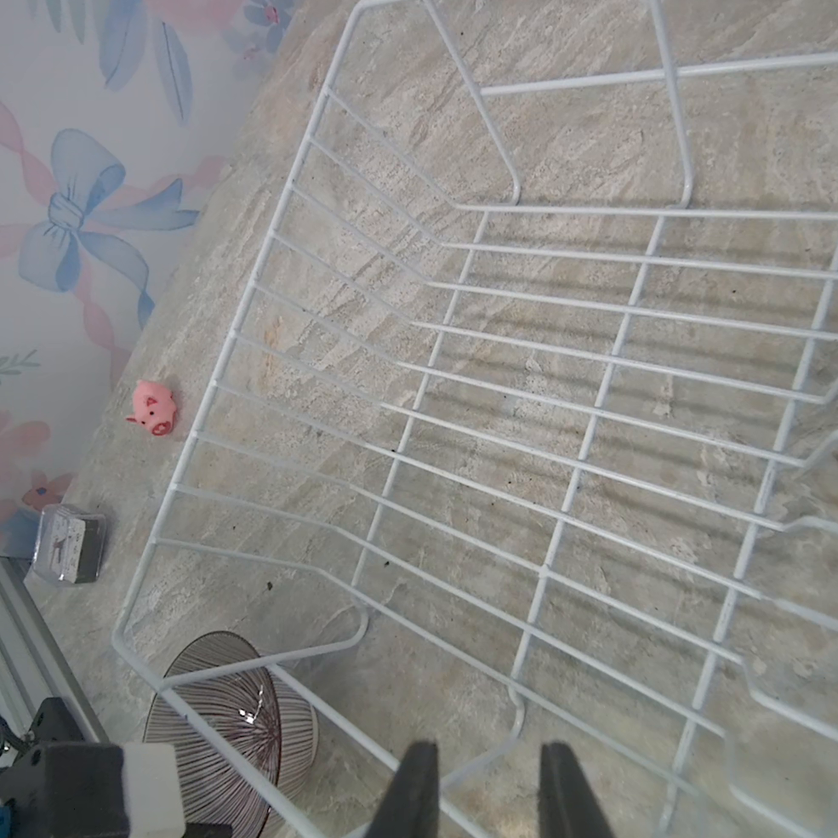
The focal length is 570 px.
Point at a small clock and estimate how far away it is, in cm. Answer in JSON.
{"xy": [68, 542], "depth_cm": 49.0}
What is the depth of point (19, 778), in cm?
17.3
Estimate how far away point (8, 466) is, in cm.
58.5
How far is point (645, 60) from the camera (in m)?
0.34
